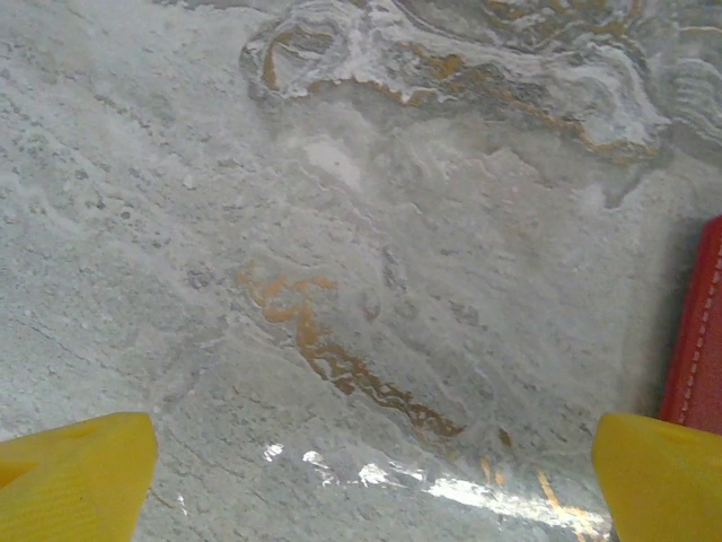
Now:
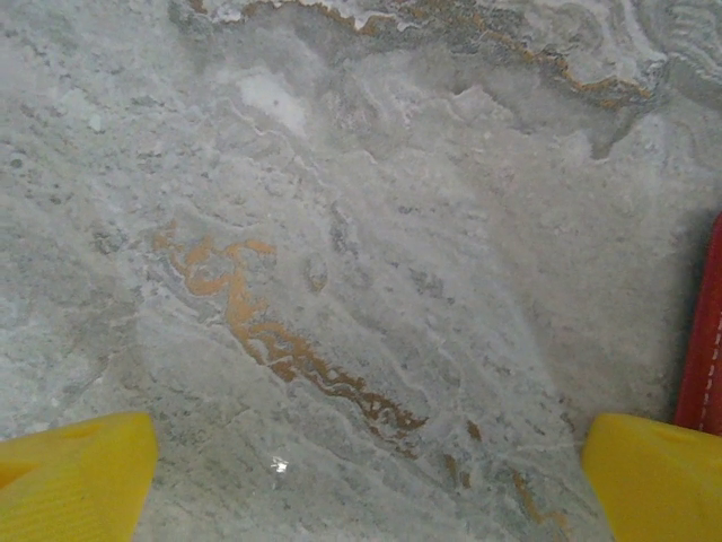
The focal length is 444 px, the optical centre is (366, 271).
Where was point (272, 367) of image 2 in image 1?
[335, 382]
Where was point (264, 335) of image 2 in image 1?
[328, 356]
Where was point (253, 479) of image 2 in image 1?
[318, 475]
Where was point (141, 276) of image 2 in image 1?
[226, 306]
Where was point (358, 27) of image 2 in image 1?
[404, 100]
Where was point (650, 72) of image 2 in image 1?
[656, 134]
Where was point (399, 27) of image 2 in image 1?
[440, 99]
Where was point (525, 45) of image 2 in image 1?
[547, 113]
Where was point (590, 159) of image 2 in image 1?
[604, 208]
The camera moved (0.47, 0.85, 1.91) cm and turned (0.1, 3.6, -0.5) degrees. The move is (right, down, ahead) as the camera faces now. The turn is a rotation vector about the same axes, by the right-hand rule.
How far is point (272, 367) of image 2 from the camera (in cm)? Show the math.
Same point in image 1: (335, 382)
Lens distortion: small
With the camera's turn undone = (335, 382) rotated by (-0.1, -3.6, 0.5) degrees = (306, 383)
Disparity in x = 306 - 272 = 34 px
Pixels from centre = 306 - 366 = -60 px
Depth = (focal length * move right - pixels from centre * move ahead) / disparity = (444 * 0.47 - (-60) * 1.91) / 34 = (208.68 - (-114.6)) / 34 = 323.28 / 34 = 9.5 cm
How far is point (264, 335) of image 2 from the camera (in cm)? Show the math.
Same point in image 1: (328, 356)
Lens distortion: small
With the camera's turn undone = (328, 356) rotated by (-0.1, -3.6, 0.5) degrees = (299, 357)
Disparity in x = 299 - 264 = 35 px
Pixels from centre = 299 - 366 = -67 px
Depth = (focal length * move right - pixels from centre * move ahead) / disparity = (444 * 0.47 - (-67) * 1.91) / 35 = (208.68 - (-127.97)) / 35 = 336.65 / 35 = 9.6 cm
